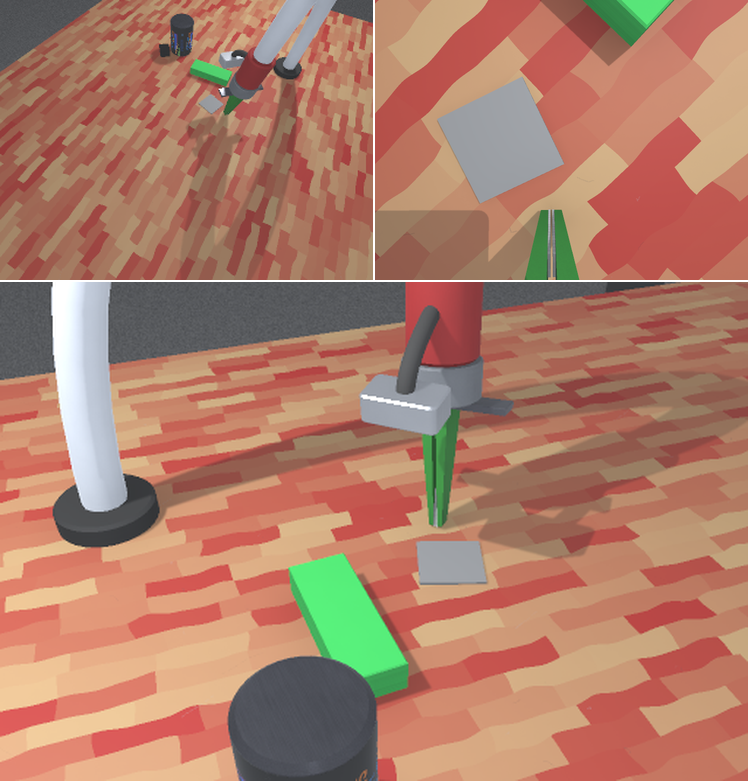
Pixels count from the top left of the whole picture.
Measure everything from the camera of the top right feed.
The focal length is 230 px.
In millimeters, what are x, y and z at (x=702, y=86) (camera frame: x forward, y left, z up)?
(128, -78, 30)

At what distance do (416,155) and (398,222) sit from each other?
0.140 feet

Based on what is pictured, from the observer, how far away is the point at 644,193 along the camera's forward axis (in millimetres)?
134

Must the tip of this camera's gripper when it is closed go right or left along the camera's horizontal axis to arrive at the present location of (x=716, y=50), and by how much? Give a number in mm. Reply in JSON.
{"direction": "right", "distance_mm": 91}

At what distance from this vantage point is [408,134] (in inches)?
5.29

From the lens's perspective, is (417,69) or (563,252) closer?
(563,252)

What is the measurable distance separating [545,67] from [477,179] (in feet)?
0.244

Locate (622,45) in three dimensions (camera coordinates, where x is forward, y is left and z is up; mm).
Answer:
(128, -33, 52)

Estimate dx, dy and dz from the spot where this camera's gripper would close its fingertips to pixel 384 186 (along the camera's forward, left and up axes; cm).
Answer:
(0.2, 9.9, 1.8)

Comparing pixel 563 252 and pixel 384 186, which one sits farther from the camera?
pixel 384 186

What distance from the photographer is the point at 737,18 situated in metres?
0.125

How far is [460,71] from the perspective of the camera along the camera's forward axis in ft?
0.429

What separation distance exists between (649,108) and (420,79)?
131 millimetres

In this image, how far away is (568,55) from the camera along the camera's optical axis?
0.129m

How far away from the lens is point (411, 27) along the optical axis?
130mm

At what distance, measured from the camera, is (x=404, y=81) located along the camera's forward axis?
132 millimetres

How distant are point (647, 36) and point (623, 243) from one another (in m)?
0.118

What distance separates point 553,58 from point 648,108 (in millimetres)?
60

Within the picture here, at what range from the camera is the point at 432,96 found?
0.132m

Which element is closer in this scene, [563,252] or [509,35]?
[563,252]

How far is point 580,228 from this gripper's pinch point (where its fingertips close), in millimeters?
18

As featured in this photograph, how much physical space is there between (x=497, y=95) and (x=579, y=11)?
0.065m

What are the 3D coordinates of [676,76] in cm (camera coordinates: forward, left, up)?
(12.8, -6.4, 3.5)

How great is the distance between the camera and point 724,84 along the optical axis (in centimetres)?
12.8
